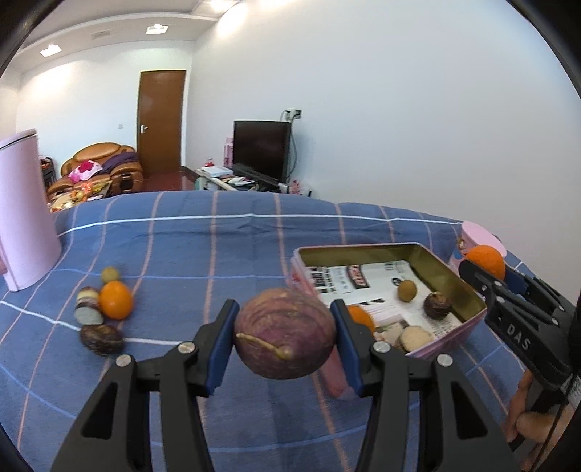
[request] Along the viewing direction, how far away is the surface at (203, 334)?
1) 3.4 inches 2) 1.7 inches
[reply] 1)
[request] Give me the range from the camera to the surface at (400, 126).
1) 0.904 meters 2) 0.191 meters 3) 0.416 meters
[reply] 1)
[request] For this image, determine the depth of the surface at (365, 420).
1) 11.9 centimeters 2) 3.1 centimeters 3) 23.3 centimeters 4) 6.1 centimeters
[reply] 1)
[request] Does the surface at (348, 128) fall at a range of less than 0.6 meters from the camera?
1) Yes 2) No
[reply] 2)
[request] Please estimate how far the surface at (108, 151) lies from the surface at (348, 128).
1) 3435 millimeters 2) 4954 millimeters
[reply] 1)
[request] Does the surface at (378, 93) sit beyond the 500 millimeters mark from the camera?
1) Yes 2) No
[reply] 1)
